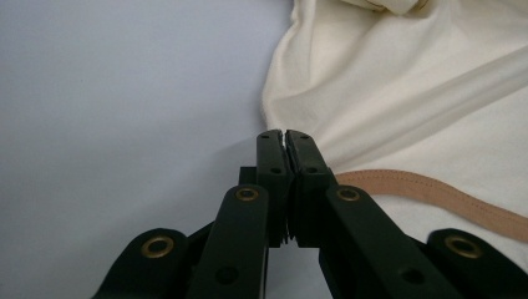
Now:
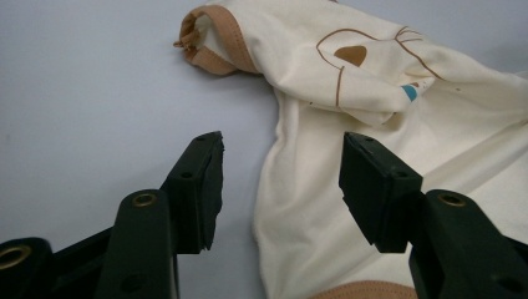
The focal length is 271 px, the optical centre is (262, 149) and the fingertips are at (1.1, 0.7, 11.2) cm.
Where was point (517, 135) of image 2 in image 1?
out of view
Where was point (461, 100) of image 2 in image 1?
[497, 3]
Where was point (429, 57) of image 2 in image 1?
out of view
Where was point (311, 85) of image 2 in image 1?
out of view
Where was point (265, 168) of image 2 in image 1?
[278, 52]
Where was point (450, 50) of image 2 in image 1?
out of view
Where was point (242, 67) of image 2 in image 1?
out of view
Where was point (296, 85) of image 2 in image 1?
out of view
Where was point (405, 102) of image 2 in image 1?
out of view
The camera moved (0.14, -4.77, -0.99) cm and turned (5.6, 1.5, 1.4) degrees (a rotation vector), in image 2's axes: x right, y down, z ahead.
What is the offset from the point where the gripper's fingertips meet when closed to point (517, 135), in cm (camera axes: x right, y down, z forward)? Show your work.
Match in image 1: out of view, so can't triangulate
Depth by eye ≈ 21.1 cm
Right of the camera ≈ 20.1 cm
Down from the camera ≈ -1.1 cm
From the fingertips = (right, down, depth) − fingertips = (20.1, -1.1, 21.1) − (1.1, 0.7, 11.2) = (19.0, -1.8, 9.9) cm
Is that point where the fingertips would close? no
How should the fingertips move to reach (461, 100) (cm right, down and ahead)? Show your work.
Match in image 1: (497, 3)
Lens distortion: small
With the camera's turn undone = (497, 3) rotated by (-5.6, -1.5, -1.4) degrees = (471, 33)
Disparity in y = 33 − 100 = -67 px
Pixels from centre = 33 − 149 = -116 px
Depth = (focal length × move down − pixels from centre × move ahead) / disparity = (271 × (-4.77) − (-116) × (-0.99)) / (-67) = (-1292.67 − 114.84) / (-67) = -1407.51 / (-67) = 21.0 cm
Right of the camera ≈ 15.6 cm
Down from the camera ≈ -3.8 cm
From the fingertips = (right, down, depth) − fingertips = (15.6, -3.8, 21.0) − (1.1, 0.7, 11.2) = (14.5, -4.5, 9.8) cm
Is that point where the fingertips would close? no
